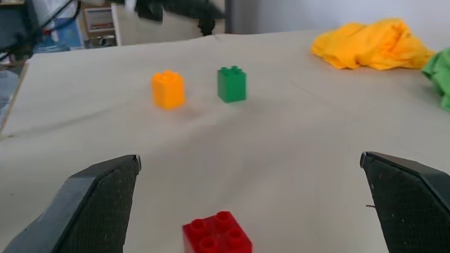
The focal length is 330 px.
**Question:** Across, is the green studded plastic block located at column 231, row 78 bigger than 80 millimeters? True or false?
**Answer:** false

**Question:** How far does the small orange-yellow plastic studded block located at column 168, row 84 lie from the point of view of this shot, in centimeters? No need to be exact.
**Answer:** about 42 centimeters

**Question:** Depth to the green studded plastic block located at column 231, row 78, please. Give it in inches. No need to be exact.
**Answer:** about 17 inches

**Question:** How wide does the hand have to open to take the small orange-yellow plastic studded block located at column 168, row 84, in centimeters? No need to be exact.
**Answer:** about 4 centimeters

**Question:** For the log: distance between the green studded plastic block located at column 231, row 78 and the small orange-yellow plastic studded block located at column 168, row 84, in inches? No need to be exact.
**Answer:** about 3 inches

